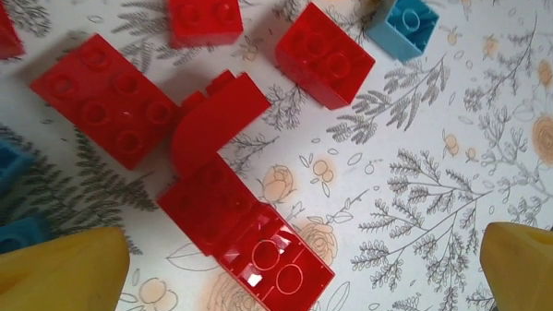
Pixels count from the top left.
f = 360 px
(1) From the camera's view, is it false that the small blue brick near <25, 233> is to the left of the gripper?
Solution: no
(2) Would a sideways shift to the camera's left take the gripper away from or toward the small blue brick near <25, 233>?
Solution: toward
